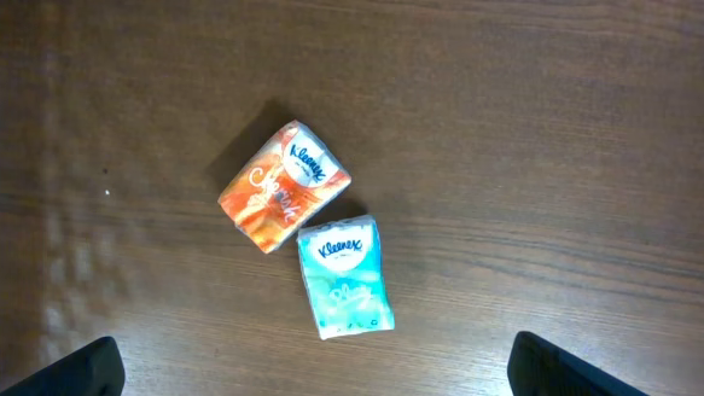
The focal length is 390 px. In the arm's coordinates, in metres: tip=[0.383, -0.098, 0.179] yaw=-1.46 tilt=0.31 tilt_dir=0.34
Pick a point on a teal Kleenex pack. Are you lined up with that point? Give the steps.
Teal Kleenex pack: pixel (339, 248)
Spot straight below the gripper: (336, 232)
Offset right in the picture ~ 0.002 m
Offset up in the picture ~ -0.009 m
Picture right, in the arm's axes = (cos(yaw), sin(yaw)) = (cos(-1.46), sin(-1.46)) = (0.111, -0.994)
Picture up, in the arm's axes = (-sin(yaw), cos(yaw)) = (0.994, 0.111)
Move = offset right * picture right + offset up * picture up = 0.002 * (0.111, -0.994) + (-0.009) * (0.994, 0.111) = (-0.009, -0.003) m
New position = tip + move = (0.383, -0.098) + (-0.009, -0.003) = (0.374, -0.101) m
Distance to move = sqrt((-0.009)**2 + (-0.003)**2) = 0.009 m
Lined up (within 0.02 m)? 0.009 < 0.02, so yes
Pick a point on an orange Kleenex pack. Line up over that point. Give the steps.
Orange Kleenex pack: pixel (291, 179)
Spot straight below the gripper: (336, 232)
Offset right in the picture ~ -0.029 m
Offset up in the picture ~ 0.033 m
Picture right, in the arm's axes = (cos(yaw), sin(yaw)) = (cos(-1.46), sin(-1.46)) = (0.111, -0.994)
Picture up, in the arm's axes = (-sin(yaw), cos(yaw)) = (0.994, 0.111)
Move = offset right * picture right + offset up * picture up = -0.029 * (0.111, -0.994) + 0.033 * (0.994, 0.111) = (0.030, 0.032) m
New position = tip + move = (0.383, -0.098) + (0.030, 0.032) = (0.413, -0.066) m
Distance to move = sqrt(0.030**2 + 0.032**2) = 0.044 m
Lined up before moving (within 0.02 m)? 0.044 >= 0.02, so no
